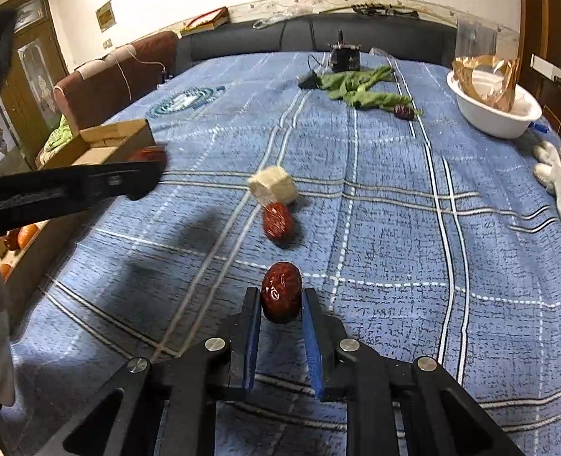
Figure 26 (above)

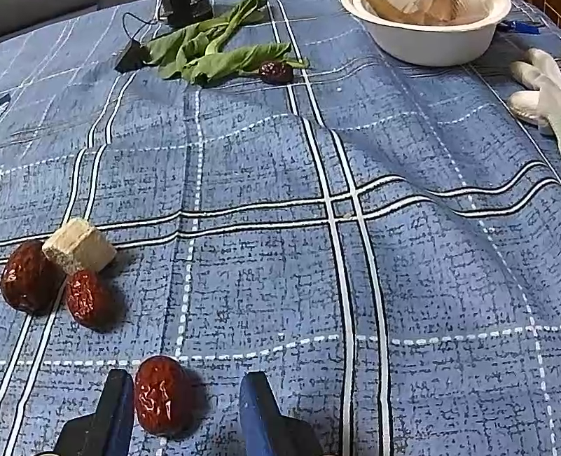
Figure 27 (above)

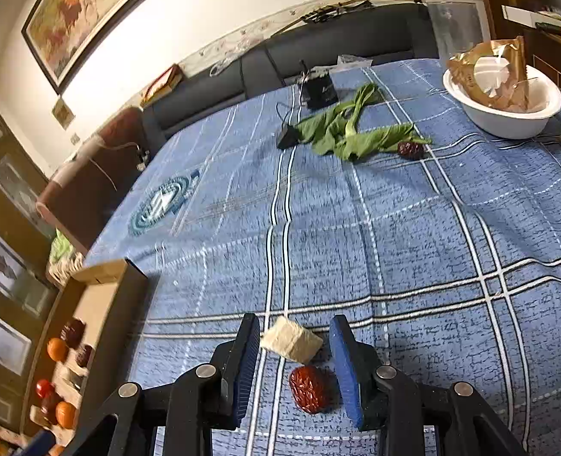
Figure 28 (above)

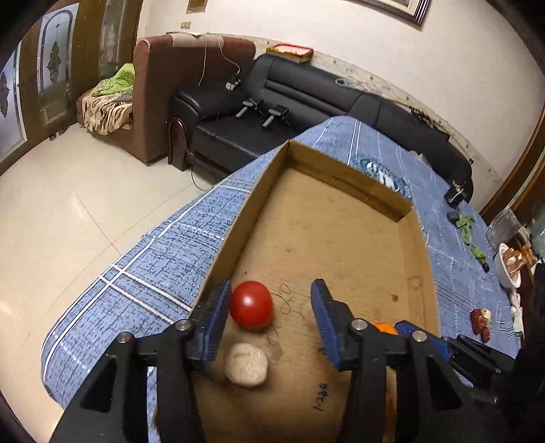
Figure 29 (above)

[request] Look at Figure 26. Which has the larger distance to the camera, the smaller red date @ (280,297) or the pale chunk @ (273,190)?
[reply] pale chunk
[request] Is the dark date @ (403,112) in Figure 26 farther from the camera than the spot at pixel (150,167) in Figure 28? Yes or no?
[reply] no
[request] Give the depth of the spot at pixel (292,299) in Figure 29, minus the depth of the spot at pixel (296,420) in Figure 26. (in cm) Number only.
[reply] 7
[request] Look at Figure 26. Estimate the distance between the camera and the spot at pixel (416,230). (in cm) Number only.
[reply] 16
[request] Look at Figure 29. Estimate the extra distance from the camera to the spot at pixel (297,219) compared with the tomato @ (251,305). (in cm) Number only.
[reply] 9
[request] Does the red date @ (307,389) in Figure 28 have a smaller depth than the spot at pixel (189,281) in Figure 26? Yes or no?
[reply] yes
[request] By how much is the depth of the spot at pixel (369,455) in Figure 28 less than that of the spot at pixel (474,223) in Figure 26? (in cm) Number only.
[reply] 6
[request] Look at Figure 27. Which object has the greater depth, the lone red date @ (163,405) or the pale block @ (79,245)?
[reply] pale block
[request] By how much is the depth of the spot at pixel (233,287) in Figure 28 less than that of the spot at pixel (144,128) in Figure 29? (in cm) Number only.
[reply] 83
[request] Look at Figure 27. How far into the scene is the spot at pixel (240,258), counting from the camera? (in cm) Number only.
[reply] 20
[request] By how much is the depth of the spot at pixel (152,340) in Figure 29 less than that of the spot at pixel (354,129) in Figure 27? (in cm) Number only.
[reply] 20
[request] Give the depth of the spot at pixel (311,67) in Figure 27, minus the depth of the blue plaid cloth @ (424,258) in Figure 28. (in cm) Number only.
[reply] 18
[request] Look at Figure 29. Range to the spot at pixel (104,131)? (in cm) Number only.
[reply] 121
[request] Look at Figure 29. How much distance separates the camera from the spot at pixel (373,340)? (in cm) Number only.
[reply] 7
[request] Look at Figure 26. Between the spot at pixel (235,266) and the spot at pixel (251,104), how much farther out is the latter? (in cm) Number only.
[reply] 18
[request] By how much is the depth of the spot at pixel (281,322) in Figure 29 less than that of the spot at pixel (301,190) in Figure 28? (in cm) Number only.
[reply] 11
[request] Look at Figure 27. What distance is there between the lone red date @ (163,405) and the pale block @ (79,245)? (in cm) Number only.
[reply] 9
